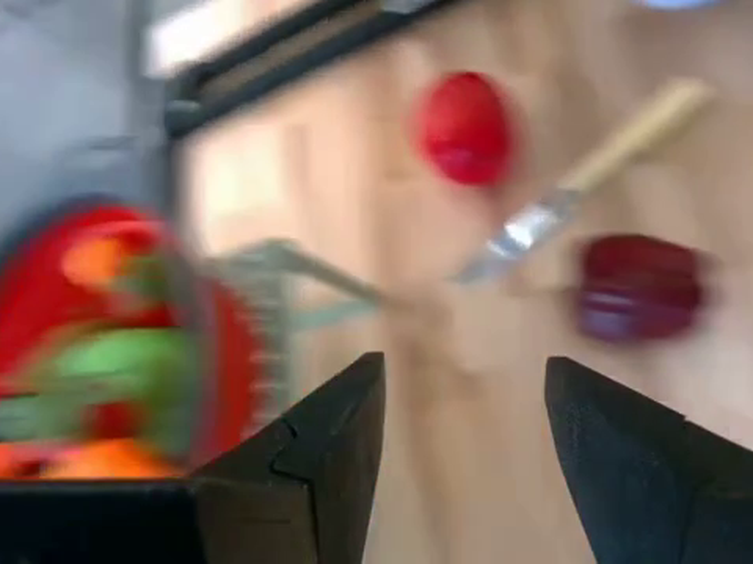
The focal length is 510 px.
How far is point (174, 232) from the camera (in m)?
0.212
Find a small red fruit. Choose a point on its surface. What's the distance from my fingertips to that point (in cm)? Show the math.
Where the fingertips would meet: at (467, 375), depth ≈ 11.0 cm
Small red fruit: at (463, 124), depth ≈ 34.5 cm
Forward = object depth − fingertip depth = 34.5 − 11.0 = 23.5 cm
Right of the fingertips ≈ 1.9 cm
Down from the fingertips ≈ -12.9 cm
Total distance = √(forward² + right² + down²) = √(23.5² + 1.9² + (-12.9)²) = 26.9 cm
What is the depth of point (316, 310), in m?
0.437
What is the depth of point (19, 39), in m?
2.531
